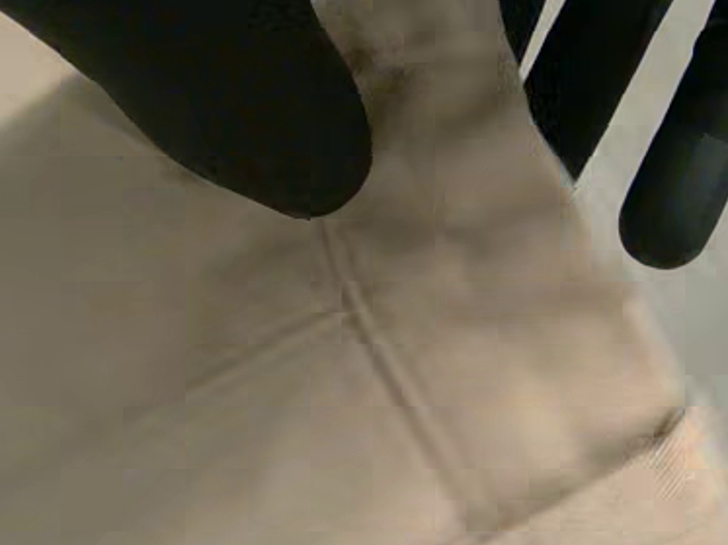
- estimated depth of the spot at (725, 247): 59.2 cm
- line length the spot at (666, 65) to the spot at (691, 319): 24.1 cm
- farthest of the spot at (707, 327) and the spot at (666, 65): the spot at (666, 65)
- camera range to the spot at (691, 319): 59.0 cm
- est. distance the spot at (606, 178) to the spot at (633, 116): 6.4 cm
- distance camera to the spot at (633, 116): 67.7 cm
